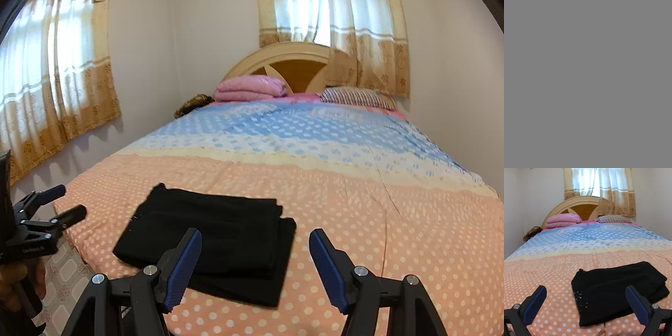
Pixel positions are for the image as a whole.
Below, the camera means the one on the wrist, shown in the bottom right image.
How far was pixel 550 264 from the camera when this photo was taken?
1.528ft

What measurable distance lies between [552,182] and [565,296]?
2.207 metres

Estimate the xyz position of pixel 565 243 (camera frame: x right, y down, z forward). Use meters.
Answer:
(-0.176, -0.072, 0.730)

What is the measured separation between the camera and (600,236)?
33.19 inches

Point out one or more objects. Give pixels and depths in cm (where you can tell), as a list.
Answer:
- bed (526, 277): 36.6 cm
- black pants (618, 289)

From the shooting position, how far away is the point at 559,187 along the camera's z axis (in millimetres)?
1615

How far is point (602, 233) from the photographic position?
916mm

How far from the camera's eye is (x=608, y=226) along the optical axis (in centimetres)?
127.3

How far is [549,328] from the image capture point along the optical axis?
16.6 cm

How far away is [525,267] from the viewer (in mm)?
439

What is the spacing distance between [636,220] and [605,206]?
84.4cm

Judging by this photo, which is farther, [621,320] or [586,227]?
[586,227]

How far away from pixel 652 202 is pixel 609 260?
220.6 centimetres

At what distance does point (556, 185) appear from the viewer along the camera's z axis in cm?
158.9

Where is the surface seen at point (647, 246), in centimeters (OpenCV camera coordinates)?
(43.8, -4.6, 59.4)

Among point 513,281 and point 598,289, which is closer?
point 598,289

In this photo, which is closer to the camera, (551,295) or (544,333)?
(544,333)

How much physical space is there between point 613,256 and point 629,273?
0.192 metres
